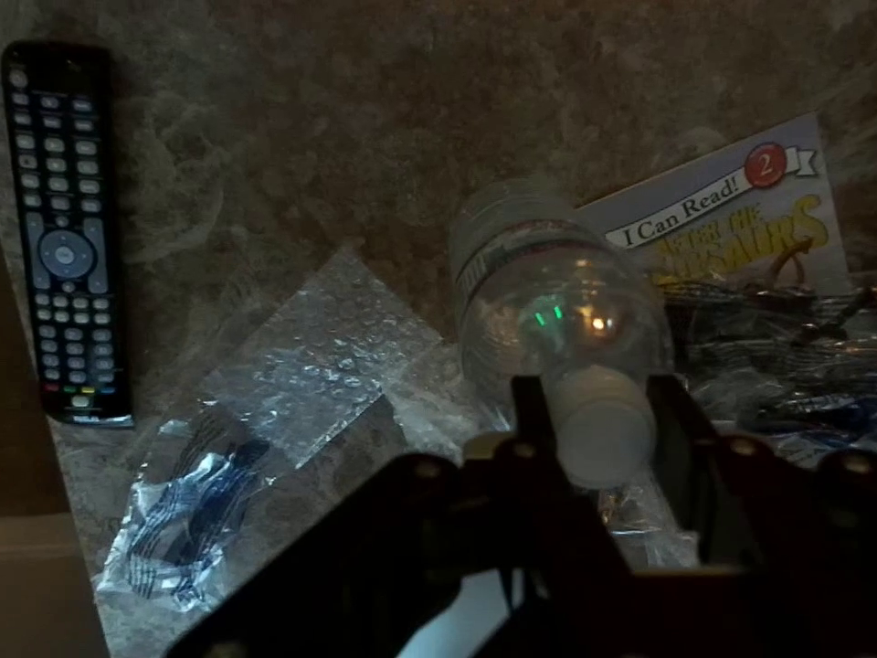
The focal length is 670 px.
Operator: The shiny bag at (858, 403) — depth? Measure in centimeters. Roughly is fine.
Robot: 38 centimeters.
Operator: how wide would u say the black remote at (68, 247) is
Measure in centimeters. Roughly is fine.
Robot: 5 centimeters.
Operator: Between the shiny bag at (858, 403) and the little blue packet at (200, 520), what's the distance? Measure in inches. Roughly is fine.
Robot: 16 inches.
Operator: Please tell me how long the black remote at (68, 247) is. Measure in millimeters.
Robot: 209 millimeters.
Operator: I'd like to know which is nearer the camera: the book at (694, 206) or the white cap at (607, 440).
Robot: The white cap.
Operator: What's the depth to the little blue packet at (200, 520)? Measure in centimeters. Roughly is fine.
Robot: 41 centimeters.
